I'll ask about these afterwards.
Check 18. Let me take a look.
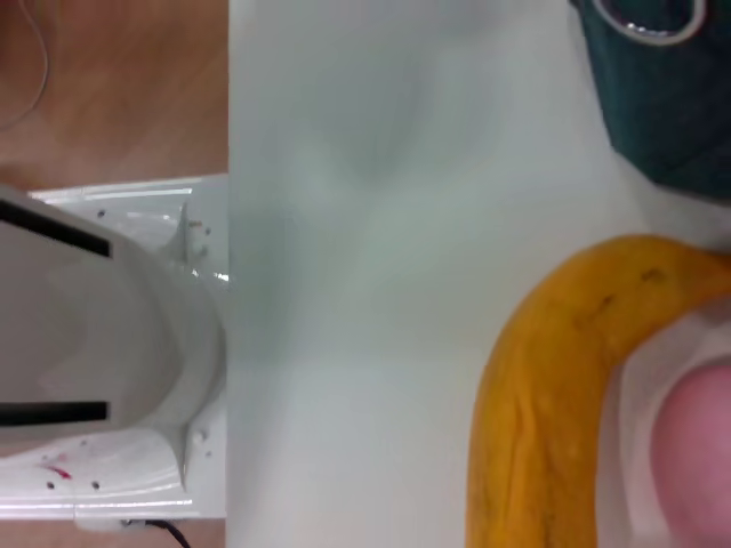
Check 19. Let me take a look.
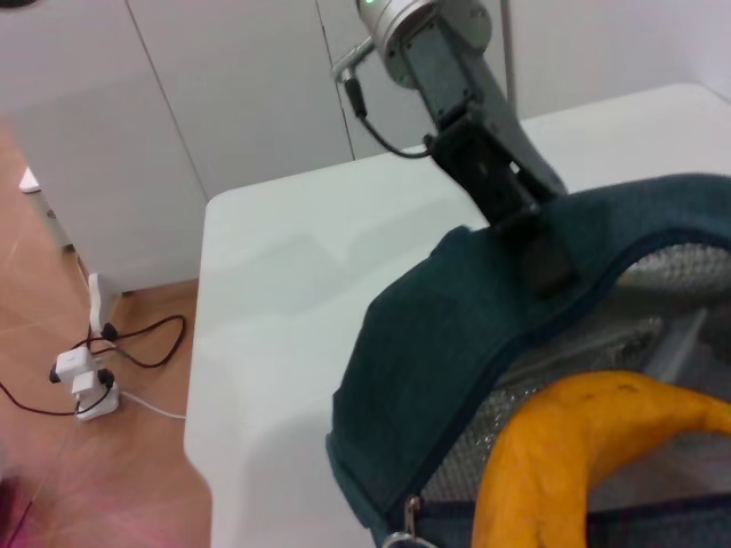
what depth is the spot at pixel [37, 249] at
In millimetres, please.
~2260 mm

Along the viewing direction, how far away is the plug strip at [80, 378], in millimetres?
~1567 mm

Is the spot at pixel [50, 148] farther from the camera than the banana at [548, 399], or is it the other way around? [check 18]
the spot at pixel [50, 148]

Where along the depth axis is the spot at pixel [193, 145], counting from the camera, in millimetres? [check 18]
~1135 mm

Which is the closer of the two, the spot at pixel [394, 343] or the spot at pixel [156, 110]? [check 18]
the spot at pixel [394, 343]

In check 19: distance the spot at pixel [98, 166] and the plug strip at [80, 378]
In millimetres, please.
~501 mm

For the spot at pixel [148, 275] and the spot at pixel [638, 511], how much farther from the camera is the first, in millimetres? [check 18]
~470 mm

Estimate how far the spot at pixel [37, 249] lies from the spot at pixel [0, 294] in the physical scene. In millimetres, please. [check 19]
~224 mm

